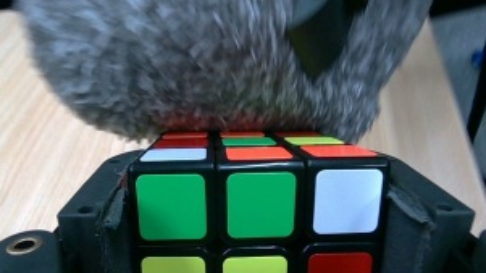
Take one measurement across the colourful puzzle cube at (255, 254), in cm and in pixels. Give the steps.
Real size ≈ 5.7 cm
Opposite edges: (133, 255), (380, 253)
Size in the image = √((380 − 133)² + (255 − 253)²) = 247 px
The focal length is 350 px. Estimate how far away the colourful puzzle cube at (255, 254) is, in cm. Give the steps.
Depth = focal length × real size ÷ size in the image = 350 × 5.7 ÷ 247 = 8.1 cm
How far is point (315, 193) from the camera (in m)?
0.076
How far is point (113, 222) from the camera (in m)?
0.074
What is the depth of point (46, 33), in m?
0.088
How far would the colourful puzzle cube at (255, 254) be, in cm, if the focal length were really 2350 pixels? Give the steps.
Depth = focal length × real size ÷ size in the image = 2350 × 5.7 ÷ 247 = 54.2 cm
